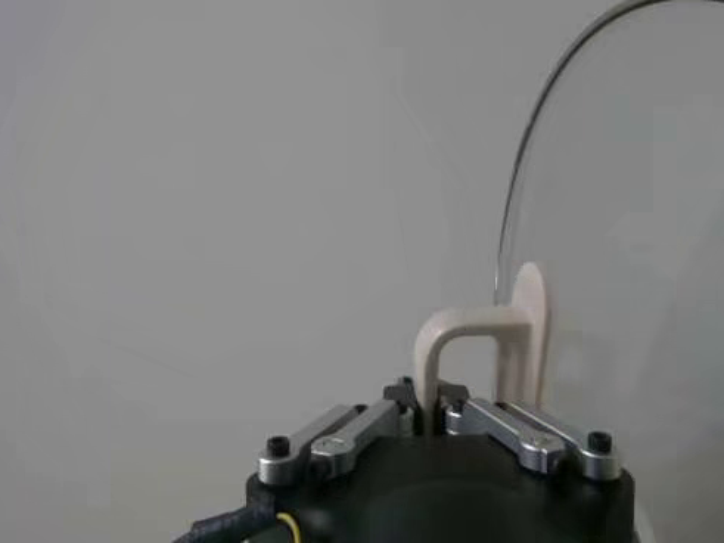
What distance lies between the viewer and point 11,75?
0.72 meters

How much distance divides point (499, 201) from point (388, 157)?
5.61 inches

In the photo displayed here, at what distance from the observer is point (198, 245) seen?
0.70m

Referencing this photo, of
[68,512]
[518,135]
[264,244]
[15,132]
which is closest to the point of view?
[518,135]

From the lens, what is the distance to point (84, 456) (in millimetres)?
881

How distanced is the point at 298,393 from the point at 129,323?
28.8cm

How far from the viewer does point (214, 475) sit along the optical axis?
0.81 metres

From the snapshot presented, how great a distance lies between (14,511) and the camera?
0.98 m

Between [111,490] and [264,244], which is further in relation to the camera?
[111,490]

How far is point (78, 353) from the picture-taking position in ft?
2.69

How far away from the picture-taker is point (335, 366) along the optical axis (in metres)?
0.69

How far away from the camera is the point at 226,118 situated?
2.072 feet

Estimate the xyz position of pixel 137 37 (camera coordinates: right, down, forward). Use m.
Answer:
(-0.283, -0.296, 0.635)

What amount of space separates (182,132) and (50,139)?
222mm

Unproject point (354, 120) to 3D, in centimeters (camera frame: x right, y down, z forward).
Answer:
(-0.8, -18.1, 58.4)

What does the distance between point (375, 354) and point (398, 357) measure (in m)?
0.03

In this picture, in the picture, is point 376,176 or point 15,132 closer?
point 376,176

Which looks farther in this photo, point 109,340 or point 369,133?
point 109,340

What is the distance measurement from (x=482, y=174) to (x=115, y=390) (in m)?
0.67

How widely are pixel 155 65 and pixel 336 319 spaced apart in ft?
1.32

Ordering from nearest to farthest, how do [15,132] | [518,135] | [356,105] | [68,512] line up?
[518,135] < [356,105] < [15,132] < [68,512]

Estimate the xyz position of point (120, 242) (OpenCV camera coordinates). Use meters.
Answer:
(-0.355, -0.042, 0.740)

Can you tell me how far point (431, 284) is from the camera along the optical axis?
2.019 ft
